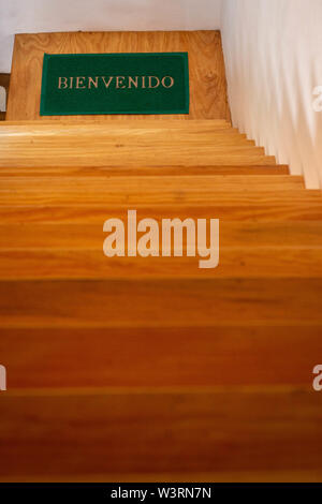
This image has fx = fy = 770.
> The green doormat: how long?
0.60 metres
